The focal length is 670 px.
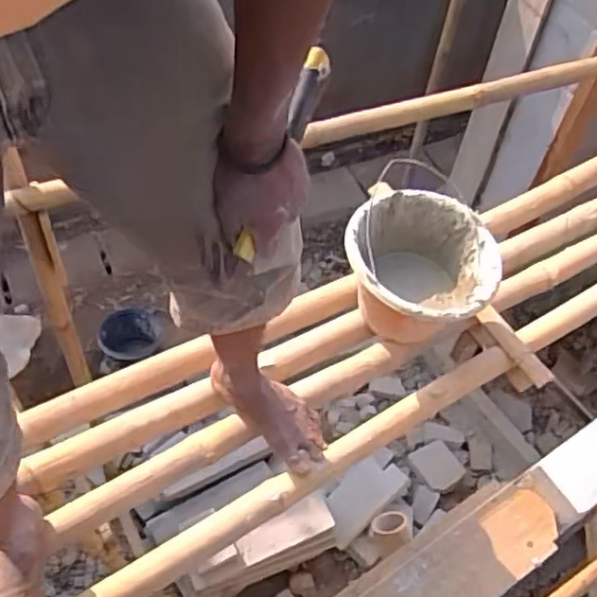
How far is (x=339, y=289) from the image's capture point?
1269 millimetres

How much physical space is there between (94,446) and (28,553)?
266 millimetres

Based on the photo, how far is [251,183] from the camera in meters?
0.645

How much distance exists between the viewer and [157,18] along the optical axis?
54.1 centimetres

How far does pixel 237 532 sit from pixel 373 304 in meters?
0.477

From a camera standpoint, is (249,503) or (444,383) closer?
(249,503)

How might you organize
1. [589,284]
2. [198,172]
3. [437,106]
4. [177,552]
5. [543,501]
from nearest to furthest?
1. [198,172]
2. [543,501]
3. [177,552]
4. [589,284]
5. [437,106]

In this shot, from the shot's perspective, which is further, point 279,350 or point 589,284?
point 589,284

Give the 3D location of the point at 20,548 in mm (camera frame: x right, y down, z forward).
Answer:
(-379, 341, 868)

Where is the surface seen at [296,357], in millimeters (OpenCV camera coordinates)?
(-3, 113, 1243)

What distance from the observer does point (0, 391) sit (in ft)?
2.076

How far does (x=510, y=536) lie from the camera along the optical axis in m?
0.779

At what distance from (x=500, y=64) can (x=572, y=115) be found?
342 mm

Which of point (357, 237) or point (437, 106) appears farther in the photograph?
point (437, 106)

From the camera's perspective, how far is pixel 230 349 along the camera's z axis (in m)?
1.052

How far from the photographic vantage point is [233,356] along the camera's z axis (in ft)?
3.454

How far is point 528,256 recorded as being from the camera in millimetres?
1525

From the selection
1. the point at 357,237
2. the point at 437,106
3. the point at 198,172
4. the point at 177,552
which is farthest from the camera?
the point at 437,106

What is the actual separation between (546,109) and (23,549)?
2523 millimetres

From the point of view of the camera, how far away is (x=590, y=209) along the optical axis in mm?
1534

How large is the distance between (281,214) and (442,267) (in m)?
0.704

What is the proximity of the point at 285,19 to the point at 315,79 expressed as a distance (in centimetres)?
19.1

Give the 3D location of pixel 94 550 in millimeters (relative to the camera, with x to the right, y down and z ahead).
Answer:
(-673, 830, 2101)
